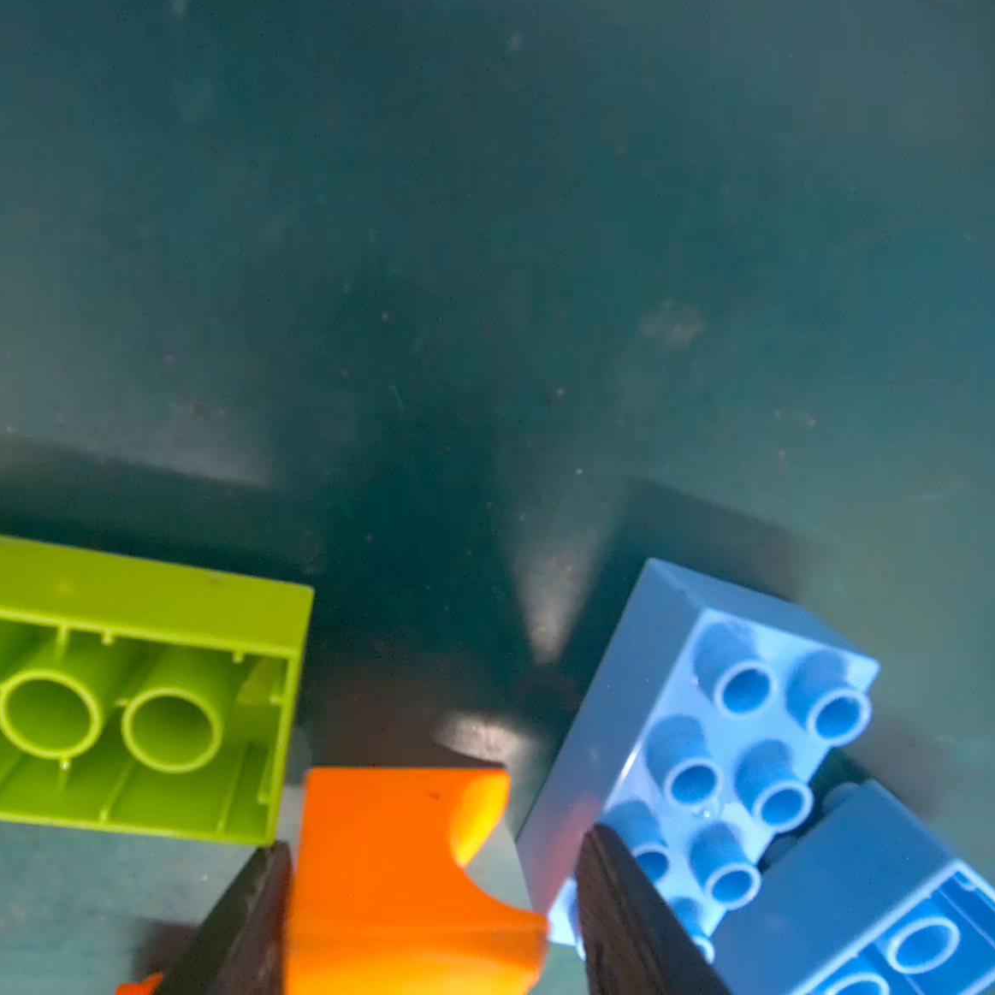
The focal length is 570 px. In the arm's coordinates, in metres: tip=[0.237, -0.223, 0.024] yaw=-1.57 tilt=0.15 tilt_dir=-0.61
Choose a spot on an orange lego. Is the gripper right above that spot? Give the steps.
Orange lego: pixel (393, 925)
Where the gripper would land: (423, 852)
Offset right in the picture ≈ -0.006 m
Offset up in the picture ≈ 0.005 m, after correcting for the viewing angle (in raw pixels, the point is below the landing spot)
Picture right, in the arm's axes = (cos(yaw), sin(yaw)) = (cos(-1.57), sin(-1.57)) = (0.001, -1.000)
Picture up, in the arm's axes = (-sin(yaw), cos(yaw)) = (1.000, 0.001)
Move = offset right * picture right + offset up * picture up = -0.006 * (0.001, -1.000) + 0.005 * (1.000, 0.001) = (0.005, 0.006) m
Target = tip + move = (0.237, -0.223) + (0.005, 0.006) = (0.242, -0.217) m
Distance to move = sqrt(0.005^2 + 0.006^2) = 0.008 m
Lined up (within 0.02 m)? 0.008 < 0.02, so yes
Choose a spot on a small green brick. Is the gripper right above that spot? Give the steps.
Small green brick: pixel (11, 679)
Where the gripper would land: (423, 852)
Offset right in the picture ≈ -0.055 m
Offset up in the picture ≈ 0.035 m
Picture right, in the arm's axes = (cos(yaw), sin(yaw)) = (cos(-1.57), sin(-1.57)) = (0.001, -1.000)
Picture up, in the arm's axes = (-sin(yaw), cos(yaw)) = (1.000, 0.001)
Move = offset right * picture right + offset up * picture up = -0.055 * (0.001, -1.000) + 0.035 * (1.000, 0.001) = (0.035, 0.055) m
Target = tip + move = (0.237, -0.223) + (0.035, 0.055) = (0.272, -0.168) m
Distance to move = sqrt(0.035^2 + 0.055^2) = 0.065 m
Lined up (within 0.02 m)? 0.065 >= 0.02, so no
